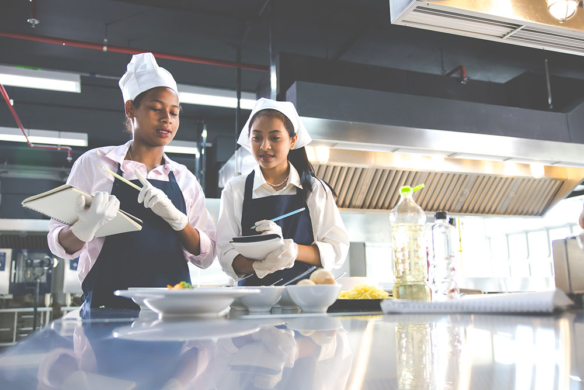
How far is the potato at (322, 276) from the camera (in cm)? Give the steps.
Endpoints: (309, 278), (334, 278)
True size ≈ 6.1 cm
Size in pixels = 334 − 309 = 25 px
Focal length ≈ 450 px
Depth = focal length × true size ÷ size in pixels = 450 × 6.1 ÷ 25 = 109.8 cm
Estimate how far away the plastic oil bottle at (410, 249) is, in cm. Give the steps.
Endpoints: (407, 185), (411, 300)
True size ≈ 27.6 cm
Size in pixels = √((411 − 407)² + (300 − 185)²) = 115 px
Depth = focal length × true size ÷ size in pixels = 450 × 27.6 ÷ 115 = 108.0 cm
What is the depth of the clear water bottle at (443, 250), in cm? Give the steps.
Endpoints: (438, 212), (445, 299)
True size ≈ 21.8 cm
Size in pixels = √((445 − 438)² + (299 − 212)²) = 87 px
Depth = focal length × true size ÷ size in pixels = 450 × 21.8 ÷ 87 = 112.8 cm
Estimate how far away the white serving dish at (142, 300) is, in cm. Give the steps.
Endpoints: (128, 288), (166, 288)
True size ≈ 8.8 cm
Size in pixels = 166 − 128 = 38 px
Depth = focal length × true size ÷ size in pixels = 450 × 8.8 ÷ 38 = 104.2 cm
